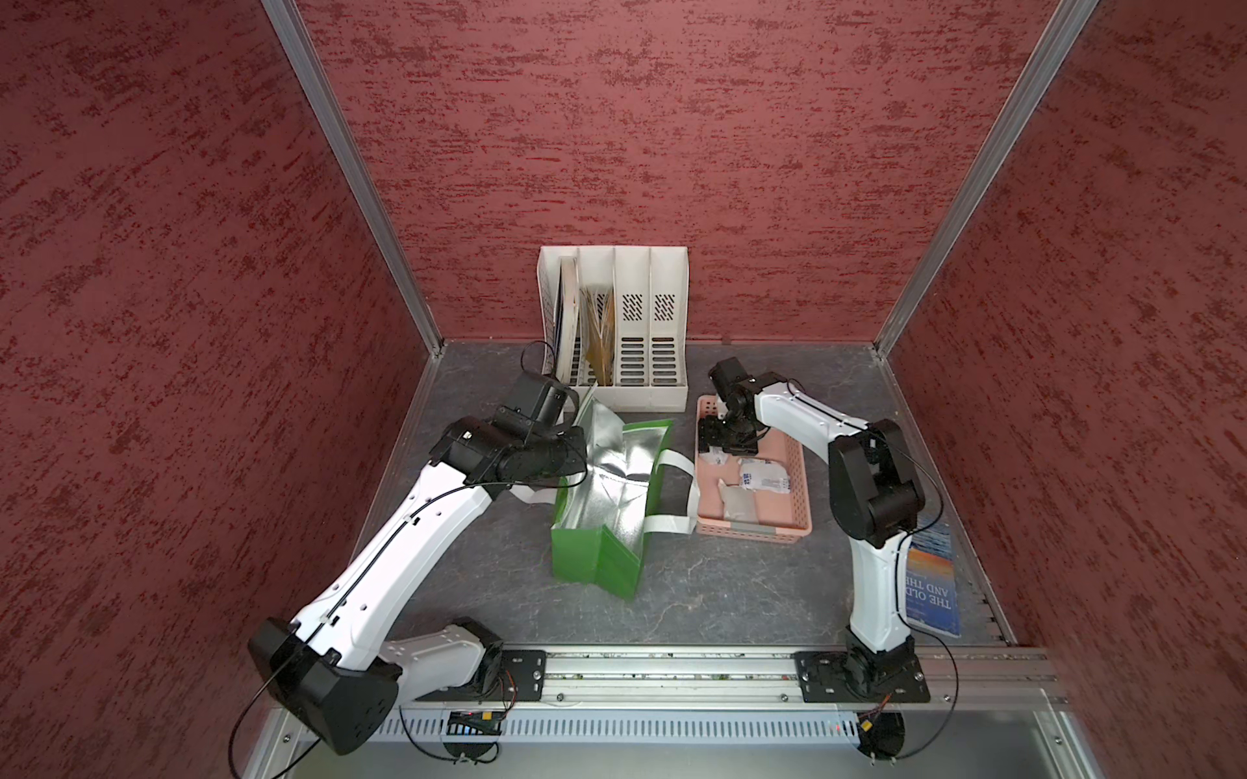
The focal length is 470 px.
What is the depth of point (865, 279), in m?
1.12
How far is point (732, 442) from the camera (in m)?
0.87
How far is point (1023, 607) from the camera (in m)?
0.82
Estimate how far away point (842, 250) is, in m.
1.06
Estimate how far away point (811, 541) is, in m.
0.90
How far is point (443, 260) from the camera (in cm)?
108.1
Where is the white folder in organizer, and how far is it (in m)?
(568, 327), 1.000 m
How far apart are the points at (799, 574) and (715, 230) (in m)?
0.71
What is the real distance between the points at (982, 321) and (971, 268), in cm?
11.7
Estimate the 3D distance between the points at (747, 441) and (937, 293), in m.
0.60
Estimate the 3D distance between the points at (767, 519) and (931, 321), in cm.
61.1
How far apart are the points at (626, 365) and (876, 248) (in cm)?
63.2
